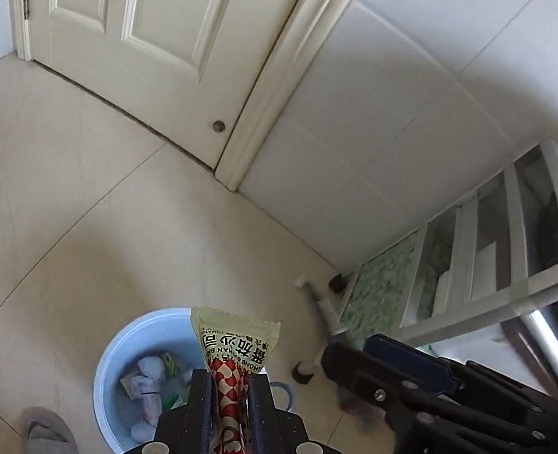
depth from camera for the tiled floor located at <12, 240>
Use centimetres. 63.1 centimetres
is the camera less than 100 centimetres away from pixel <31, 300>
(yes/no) yes
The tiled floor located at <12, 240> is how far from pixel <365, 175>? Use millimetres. 842 millimetres
